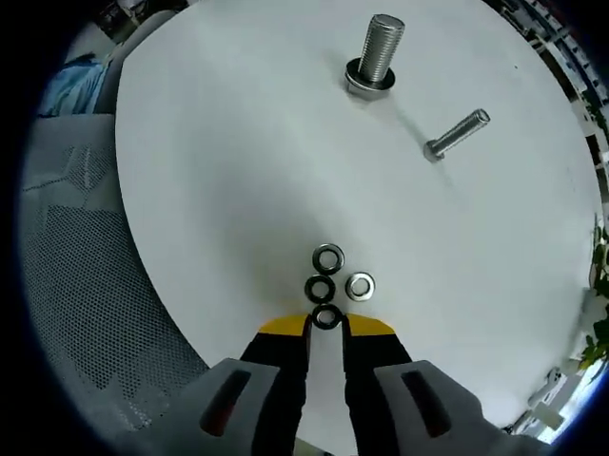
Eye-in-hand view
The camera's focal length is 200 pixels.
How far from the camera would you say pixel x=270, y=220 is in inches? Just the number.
4.9
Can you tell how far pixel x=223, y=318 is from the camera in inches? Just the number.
4.8
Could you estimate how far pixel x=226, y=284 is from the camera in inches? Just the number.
4.8
